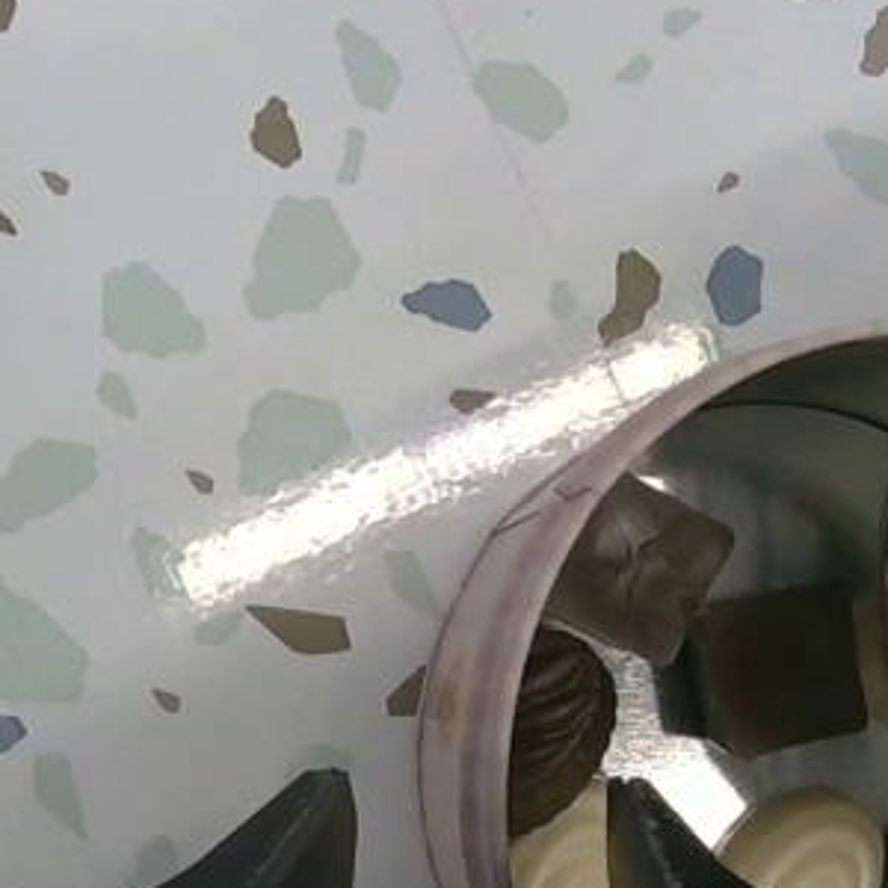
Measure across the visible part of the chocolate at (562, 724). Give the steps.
Actual size ≈ 3.0 cm
Endpoints: (550, 817), (575, 639)
Apparent size = √((575 - 550)² + (817 - 639)²) = 180 px
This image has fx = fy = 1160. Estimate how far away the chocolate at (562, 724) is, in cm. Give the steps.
Distance from the camera = focal length × actual size / apparent size = 1160 × 3.0 / 180 = 19.3 cm
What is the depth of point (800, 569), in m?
0.22
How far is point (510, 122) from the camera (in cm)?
21.5
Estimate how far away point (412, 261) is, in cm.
21.0
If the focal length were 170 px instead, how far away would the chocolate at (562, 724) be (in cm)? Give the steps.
Distance from the camera = focal length × actual size / apparent size = 170 × 3.0 / 180 = 2.8 cm
